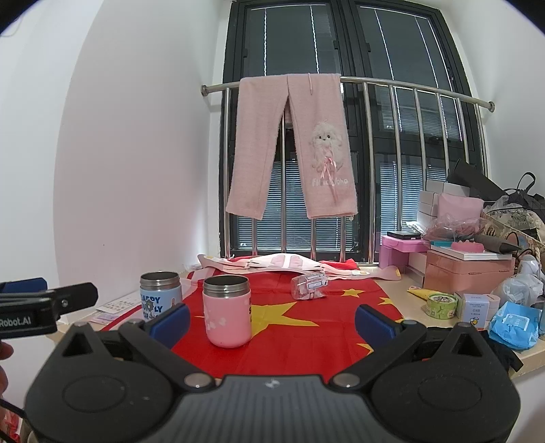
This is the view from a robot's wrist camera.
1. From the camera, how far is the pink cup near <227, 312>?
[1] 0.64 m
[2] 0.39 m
2
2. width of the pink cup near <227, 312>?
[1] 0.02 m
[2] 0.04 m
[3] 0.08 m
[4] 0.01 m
3
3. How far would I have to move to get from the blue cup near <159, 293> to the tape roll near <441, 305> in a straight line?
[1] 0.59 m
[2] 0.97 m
1
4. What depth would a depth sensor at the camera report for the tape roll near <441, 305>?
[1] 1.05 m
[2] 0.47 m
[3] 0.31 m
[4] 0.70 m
2
